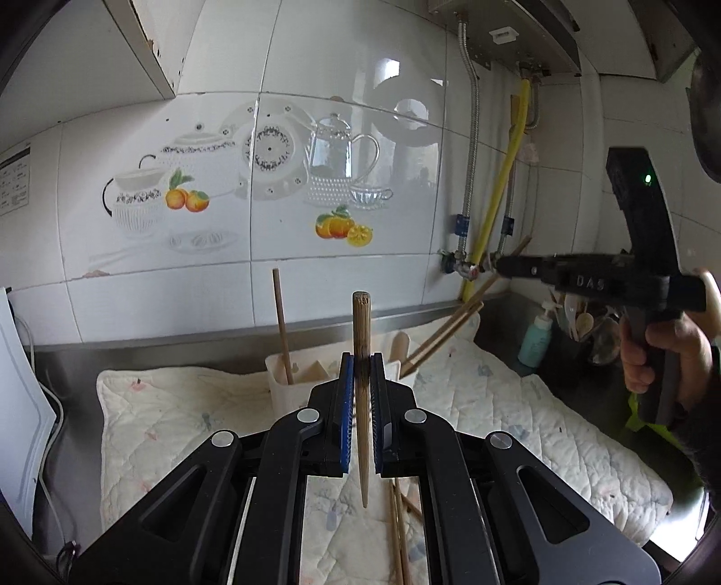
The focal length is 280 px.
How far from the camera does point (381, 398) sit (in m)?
0.09

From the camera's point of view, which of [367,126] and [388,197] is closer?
[367,126]

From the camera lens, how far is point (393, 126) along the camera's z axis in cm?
40.5

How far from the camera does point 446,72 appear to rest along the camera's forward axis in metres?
0.40

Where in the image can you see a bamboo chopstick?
[361,324]

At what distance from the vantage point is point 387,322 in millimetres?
516

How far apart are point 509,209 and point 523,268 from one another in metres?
0.43

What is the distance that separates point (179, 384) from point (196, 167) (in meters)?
0.32

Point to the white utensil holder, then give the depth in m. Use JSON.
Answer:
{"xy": [289, 391], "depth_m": 0.263}

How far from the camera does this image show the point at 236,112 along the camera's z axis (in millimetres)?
294

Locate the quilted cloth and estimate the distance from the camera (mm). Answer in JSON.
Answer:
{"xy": [180, 414], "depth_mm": 334}

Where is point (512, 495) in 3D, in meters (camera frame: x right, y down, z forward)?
(0.033, 0.045, 0.042)

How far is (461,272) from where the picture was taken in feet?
1.69

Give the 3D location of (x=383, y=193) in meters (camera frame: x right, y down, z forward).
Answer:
(0.033, -0.163, 0.443)

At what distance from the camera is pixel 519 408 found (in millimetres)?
417

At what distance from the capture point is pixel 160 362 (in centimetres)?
33.7

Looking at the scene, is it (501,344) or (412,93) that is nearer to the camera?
(412,93)

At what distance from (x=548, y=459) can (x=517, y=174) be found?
628 millimetres

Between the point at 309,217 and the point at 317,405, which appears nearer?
the point at 317,405

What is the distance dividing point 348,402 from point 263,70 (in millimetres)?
425
